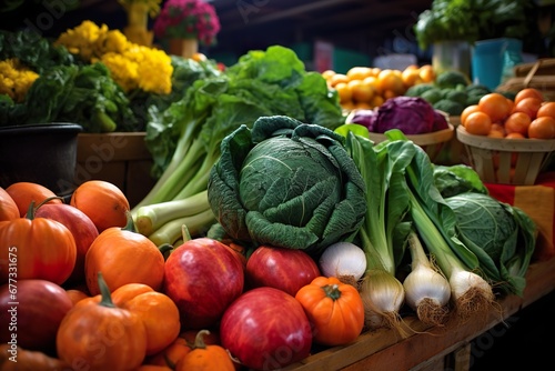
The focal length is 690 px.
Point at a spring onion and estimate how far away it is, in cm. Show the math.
Position in the image: (426, 287)
Edges: (411, 231), (437, 324)
Size in the image = √((437 - 411)² + (324 - 231)²) = 97 px
Real size ≈ 13.2 cm
Distance = focal length × real size / size in the image = 690 × 13.2 / 97 = 93.9 cm
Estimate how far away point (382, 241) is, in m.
1.00
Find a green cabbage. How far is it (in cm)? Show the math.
Position in the image: (286, 186)
Edges: (212, 168), (365, 204)
Size in the image = √((365 - 212)² + (204 - 168)²) = 157 px
Real size ≈ 21.2 cm
Distance = focal length × real size / size in the image = 690 × 21.2 / 157 = 93.2 cm
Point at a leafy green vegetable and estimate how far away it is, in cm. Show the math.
Position in the image: (228, 112)
Edges: (137, 206), (314, 72)
Size in the image = √((314 - 137)² + (206 - 72)²) = 222 px
Real size ≈ 40.9 cm
Distance = focal length × real size / size in the image = 690 × 40.9 / 222 = 127.1 cm
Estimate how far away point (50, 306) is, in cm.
74.4
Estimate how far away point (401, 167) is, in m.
1.07
